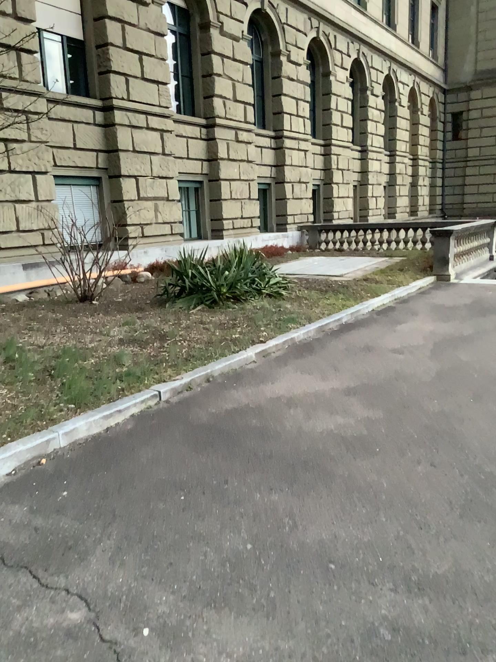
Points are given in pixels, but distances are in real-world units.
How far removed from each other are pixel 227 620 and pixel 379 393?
9.04ft

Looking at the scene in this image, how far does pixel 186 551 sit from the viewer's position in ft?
8.33

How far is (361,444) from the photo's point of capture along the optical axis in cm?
362

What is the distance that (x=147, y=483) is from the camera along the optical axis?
3154 millimetres

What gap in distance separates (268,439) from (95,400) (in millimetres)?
1455

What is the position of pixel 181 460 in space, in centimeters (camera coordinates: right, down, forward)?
(-41, 85, 344)

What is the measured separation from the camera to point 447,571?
238cm

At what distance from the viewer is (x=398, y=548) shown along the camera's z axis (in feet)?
8.32

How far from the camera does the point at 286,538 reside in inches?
104

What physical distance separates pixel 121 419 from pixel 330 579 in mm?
2212

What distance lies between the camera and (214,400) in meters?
4.46

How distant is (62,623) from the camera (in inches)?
82.9

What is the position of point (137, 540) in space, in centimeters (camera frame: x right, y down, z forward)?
(-52, 103, 262)

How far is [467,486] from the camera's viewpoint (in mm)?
3080

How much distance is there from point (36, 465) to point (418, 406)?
277 cm

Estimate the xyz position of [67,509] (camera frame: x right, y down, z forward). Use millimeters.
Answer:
(-946, 976, 2893)

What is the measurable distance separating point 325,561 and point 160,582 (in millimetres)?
730
